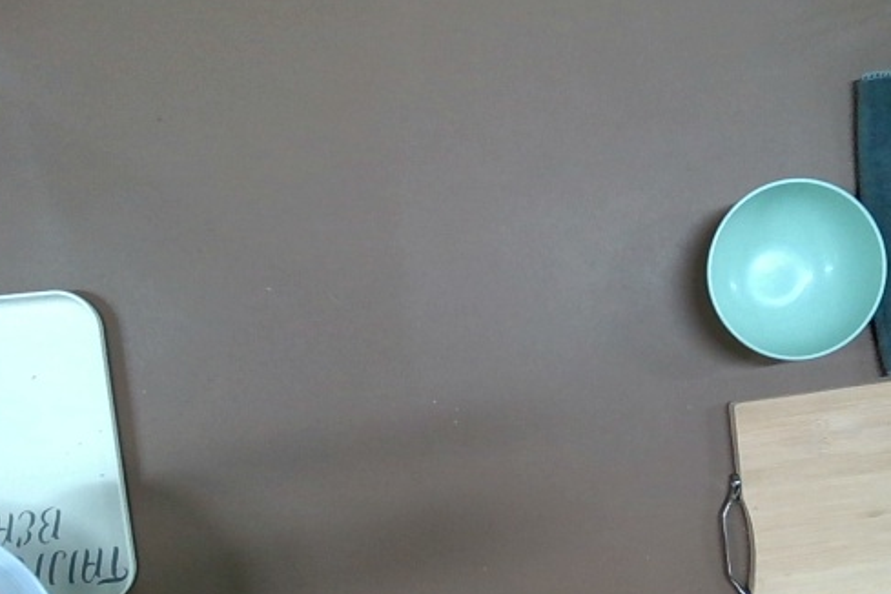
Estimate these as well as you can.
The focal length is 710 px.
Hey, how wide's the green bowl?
around 13.1 cm
